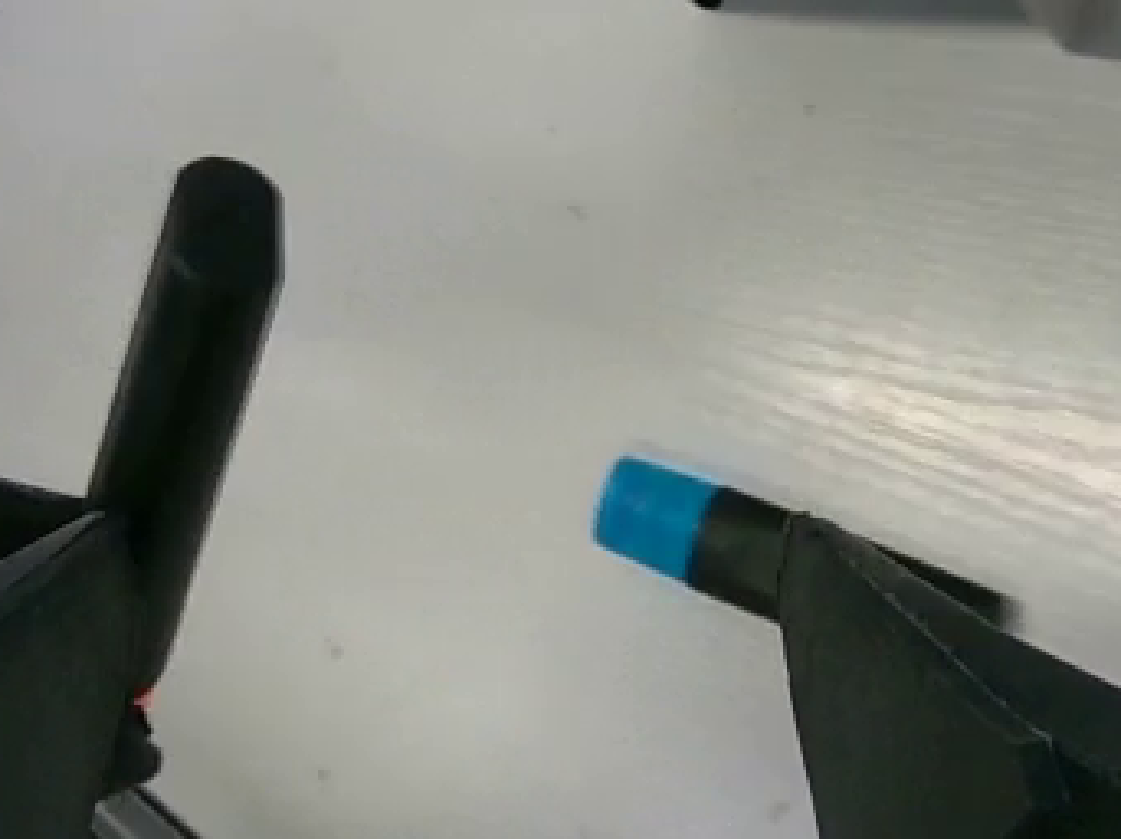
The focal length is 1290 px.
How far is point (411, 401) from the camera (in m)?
0.414
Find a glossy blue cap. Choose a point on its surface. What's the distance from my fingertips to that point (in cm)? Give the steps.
Where the fingertips would meet: pixel (453, 549), depth ≈ 14.9 cm
Glossy blue cap: pixel (653, 506), depth ≈ 32.8 cm
Forward = object depth − fingertip depth = 32.8 − 14.9 = 17.9 cm
Right of the fingertips ≈ 4.4 cm
Down from the fingertips ≈ 1.2 cm
Distance = √(forward² + right² + down²) = √(17.9² + 4.4² + 1.2²) = 18.5 cm
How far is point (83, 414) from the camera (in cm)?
54.0
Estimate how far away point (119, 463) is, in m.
0.144
